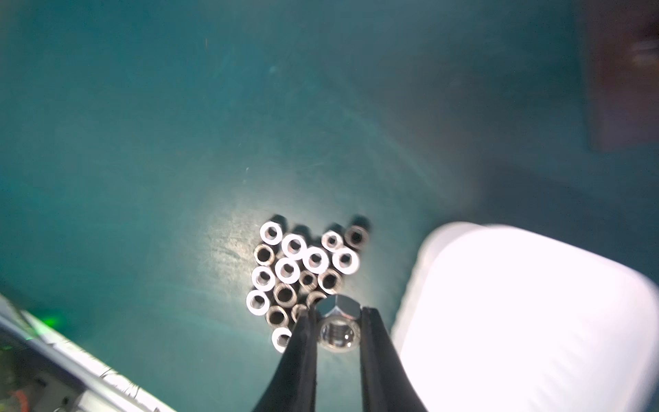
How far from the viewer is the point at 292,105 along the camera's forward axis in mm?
231

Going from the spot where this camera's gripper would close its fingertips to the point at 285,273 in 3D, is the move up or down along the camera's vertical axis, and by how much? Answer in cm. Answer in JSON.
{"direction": "down", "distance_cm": 2.1}

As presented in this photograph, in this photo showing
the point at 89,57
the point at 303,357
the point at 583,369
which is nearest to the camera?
the point at 303,357

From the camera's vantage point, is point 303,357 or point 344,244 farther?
point 344,244

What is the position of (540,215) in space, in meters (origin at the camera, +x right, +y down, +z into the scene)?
(0.206, 0.013, 0.223)

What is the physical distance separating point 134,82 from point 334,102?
0.209m

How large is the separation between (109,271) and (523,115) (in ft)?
1.494

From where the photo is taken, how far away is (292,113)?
0.759 feet

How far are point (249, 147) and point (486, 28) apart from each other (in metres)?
0.249

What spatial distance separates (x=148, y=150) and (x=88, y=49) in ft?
0.374

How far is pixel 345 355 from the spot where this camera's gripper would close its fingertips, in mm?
186

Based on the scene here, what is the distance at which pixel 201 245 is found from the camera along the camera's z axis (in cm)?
24.8

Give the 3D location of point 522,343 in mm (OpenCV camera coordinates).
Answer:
(196, 134, 232)

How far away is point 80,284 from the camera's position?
0.854ft

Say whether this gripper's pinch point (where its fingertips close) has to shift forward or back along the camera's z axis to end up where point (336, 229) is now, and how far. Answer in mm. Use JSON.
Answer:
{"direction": "forward", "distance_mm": 143}

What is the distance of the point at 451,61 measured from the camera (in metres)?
0.218

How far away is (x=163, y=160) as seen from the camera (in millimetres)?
243

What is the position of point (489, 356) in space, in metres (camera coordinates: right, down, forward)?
(0.166, 0.149, 0.236)

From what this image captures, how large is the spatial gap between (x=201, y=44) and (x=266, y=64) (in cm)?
6.9

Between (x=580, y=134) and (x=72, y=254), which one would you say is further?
(x=72, y=254)

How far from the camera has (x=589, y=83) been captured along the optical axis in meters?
0.210

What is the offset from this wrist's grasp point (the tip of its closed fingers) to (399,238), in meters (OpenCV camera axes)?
(0.072, -0.015, 0.139)

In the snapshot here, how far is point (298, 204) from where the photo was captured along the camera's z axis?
23.9 cm

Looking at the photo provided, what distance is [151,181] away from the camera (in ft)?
0.806

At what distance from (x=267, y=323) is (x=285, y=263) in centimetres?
6.6

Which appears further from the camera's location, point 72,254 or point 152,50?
point 72,254

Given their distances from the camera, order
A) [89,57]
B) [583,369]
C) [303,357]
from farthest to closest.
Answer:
[89,57] > [583,369] > [303,357]
